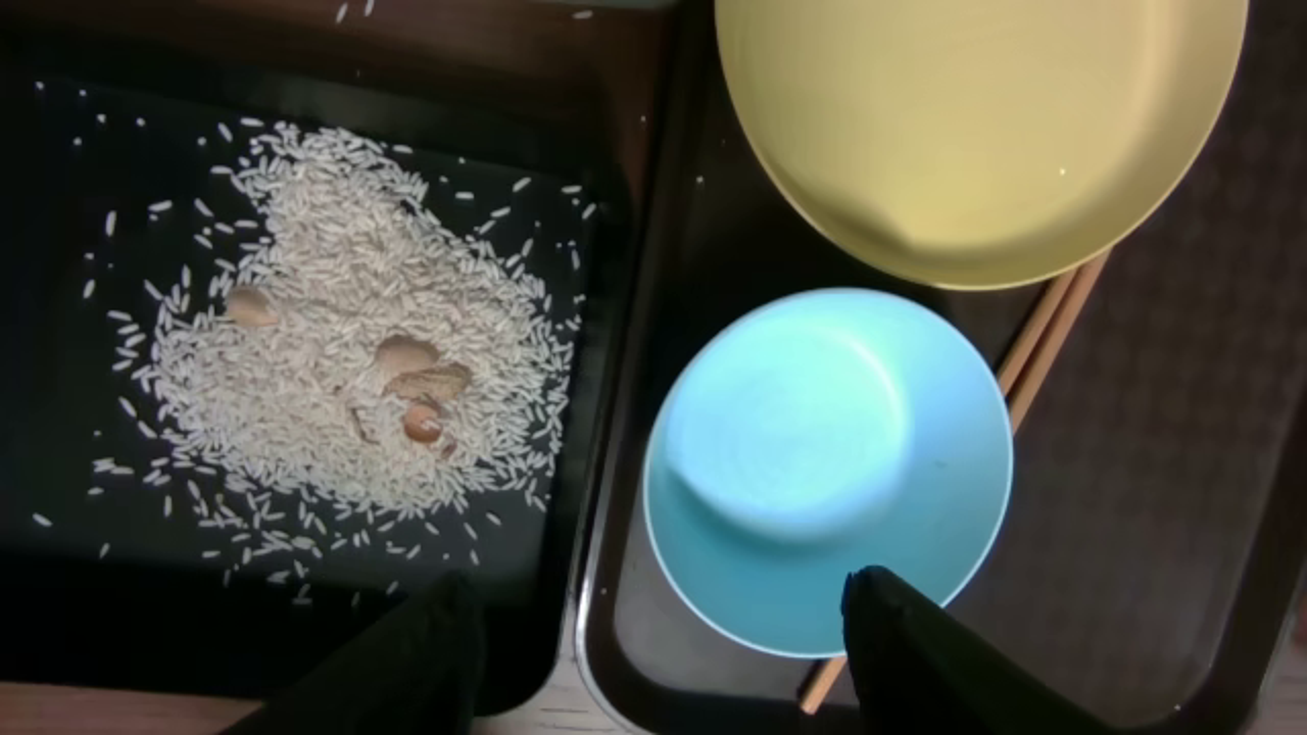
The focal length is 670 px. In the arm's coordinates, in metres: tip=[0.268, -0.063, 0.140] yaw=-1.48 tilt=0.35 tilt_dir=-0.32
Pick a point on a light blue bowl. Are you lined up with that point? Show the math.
Light blue bowl: pixel (828, 456)
Where the gripper would land: (598, 407)
Error right in the image ≈ 0.086 m
Error up in the image ≈ -0.020 m
Image right, in the arm's axes = (cos(yaw), sin(yaw)) = (cos(-1.48), sin(-1.48)) = (0.091, -0.996)
Image up, in the arm's axes = (-sin(yaw), cos(yaw)) = (0.996, 0.091)
Move = error right × image right + error up × image up = 0.086 × (0.091, -0.996) + (-0.020) × (0.996, 0.091) = (-0.012, -0.087) m
New position = tip + move = (0.268, -0.063) + (-0.012, -0.087) = (0.256, -0.150) m
Distance to move = √((-0.012)² + (-0.087)²) = 0.088 m
Lined up (within 0.02 m)? 0.088 ≥ 0.02, so no
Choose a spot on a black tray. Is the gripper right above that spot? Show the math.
Black tray: pixel (1128, 595)
Where the gripper would land: (598, 407)
Error right in the image ≈ 0.226 m
Error up in the image ≈ -0.086 m
Image right, in the arm's axes = (cos(yaw), sin(yaw)) = (cos(-1.48), sin(-1.48)) = (0.091, -0.996)
Image up, in the arm's axes = (-sin(yaw), cos(yaw)) = (0.996, 0.091)
Move = error right × image right + error up × image up = 0.226 × (0.091, -0.996) + (-0.086) × (0.996, 0.091) = (-0.065, -0.233) m
New position = tip + move = (0.268, -0.063) + (-0.065, -0.233) = (0.203, -0.296) m
Distance to move = √((-0.065)² + (-0.233)²) = 0.242 m
Lined up (within 0.02 m)? 0.242 ≥ 0.02, so no
